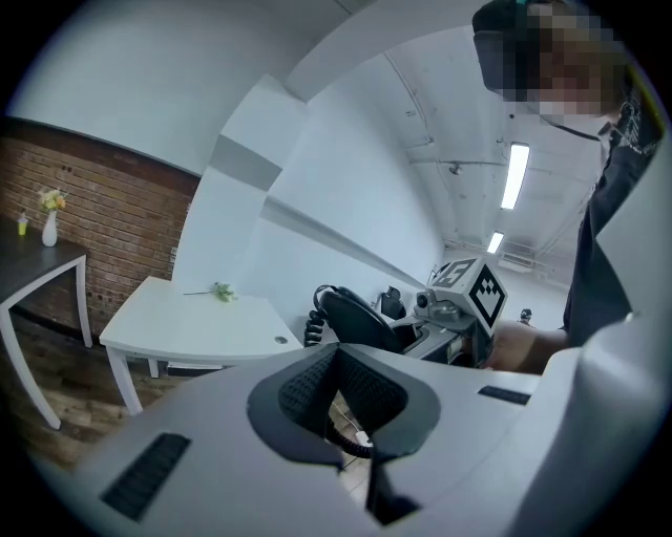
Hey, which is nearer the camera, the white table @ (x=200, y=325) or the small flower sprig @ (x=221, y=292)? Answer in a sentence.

Of the white table @ (x=200, y=325) and the small flower sprig @ (x=221, y=292), the camera is closer to the white table.

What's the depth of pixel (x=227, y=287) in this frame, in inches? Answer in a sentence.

Relative to the camera, pixel (x=227, y=287) sits at a depth of 33.0 in.

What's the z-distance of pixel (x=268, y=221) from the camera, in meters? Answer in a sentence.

Pixel (x=268, y=221) is at a depth of 0.978 m.

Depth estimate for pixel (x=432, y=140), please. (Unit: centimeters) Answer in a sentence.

The depth of pixel (x=432, y=140) is 139.9 cm.

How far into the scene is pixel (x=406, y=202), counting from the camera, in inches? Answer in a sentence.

From the viewpoint of this photo, pixel (x=406, y=202) is 75.5 in away.

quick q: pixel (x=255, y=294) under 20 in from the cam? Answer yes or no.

no

